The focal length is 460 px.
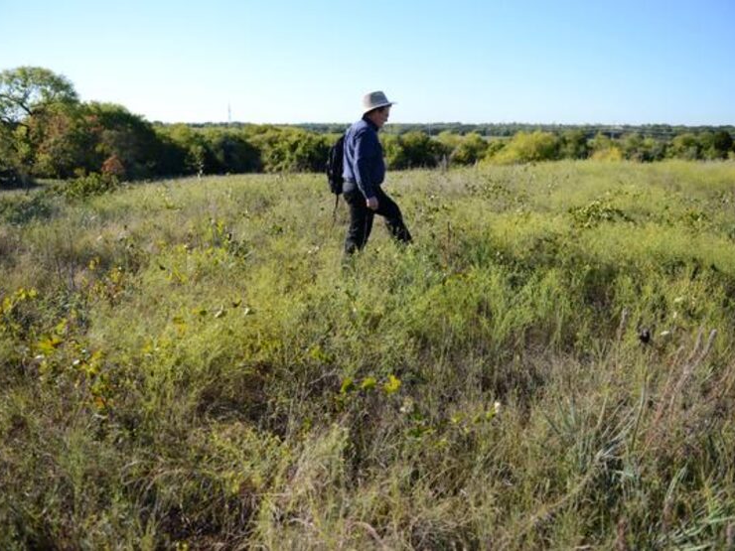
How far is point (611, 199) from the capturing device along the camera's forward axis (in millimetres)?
7828

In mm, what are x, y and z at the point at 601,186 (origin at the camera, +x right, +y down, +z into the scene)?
(4976, -1905, 10035)

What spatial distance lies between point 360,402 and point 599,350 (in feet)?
5.38

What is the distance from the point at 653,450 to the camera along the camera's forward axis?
200 cm

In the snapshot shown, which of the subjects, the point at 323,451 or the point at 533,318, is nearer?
the point at 323,451

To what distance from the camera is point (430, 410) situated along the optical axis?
242 centimetres

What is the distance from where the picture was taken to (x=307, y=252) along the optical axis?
4699 millimetres

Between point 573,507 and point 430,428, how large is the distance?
0.62m

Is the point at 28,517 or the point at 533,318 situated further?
the point at 533,318

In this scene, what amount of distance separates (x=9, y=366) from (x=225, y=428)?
1.34m

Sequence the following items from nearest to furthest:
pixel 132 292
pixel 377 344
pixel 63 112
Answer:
pixel 377 344
pixel 132 292
pixel 63 112

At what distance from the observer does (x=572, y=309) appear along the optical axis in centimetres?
370

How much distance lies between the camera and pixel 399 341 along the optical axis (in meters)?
2.92

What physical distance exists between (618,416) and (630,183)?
32.6ft

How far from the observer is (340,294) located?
11.5 ft

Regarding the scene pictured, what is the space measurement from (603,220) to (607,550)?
5.13m

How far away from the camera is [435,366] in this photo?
2.75 meters

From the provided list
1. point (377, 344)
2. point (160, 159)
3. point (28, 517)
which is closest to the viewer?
point (28, 517)

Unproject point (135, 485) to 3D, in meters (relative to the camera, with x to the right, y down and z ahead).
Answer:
(-0.96, 0.87, 1.90)

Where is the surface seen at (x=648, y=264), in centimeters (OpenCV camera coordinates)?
(260, -10, 438)

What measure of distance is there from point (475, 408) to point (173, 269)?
8.55 ft

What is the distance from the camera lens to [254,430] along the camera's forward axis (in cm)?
237

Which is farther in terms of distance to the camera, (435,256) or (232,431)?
(435,256)
